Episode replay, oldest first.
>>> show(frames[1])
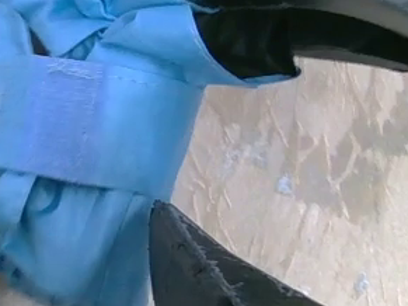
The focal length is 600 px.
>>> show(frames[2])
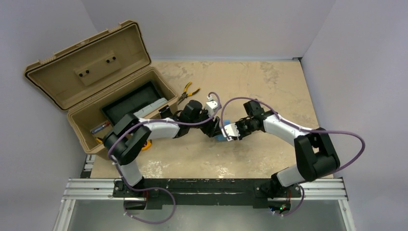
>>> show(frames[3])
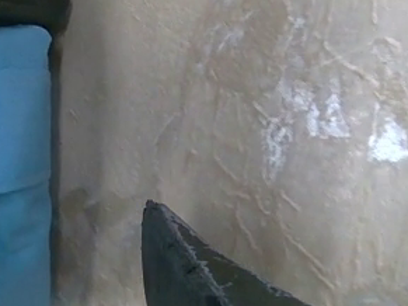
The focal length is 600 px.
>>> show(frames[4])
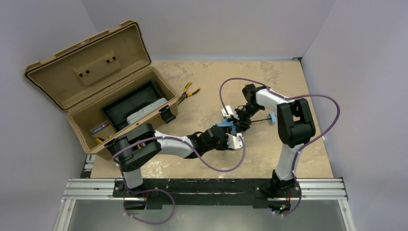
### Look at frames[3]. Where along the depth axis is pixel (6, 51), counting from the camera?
0.149 m

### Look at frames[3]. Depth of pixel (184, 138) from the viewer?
0.176 m

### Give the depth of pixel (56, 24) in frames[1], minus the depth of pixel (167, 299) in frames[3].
0.049 m

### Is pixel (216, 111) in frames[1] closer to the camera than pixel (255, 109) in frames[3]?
nope

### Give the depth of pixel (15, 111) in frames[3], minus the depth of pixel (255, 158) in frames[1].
-0.097 m

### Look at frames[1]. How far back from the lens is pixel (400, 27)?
0.117 m

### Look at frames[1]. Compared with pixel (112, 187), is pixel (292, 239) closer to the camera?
nope

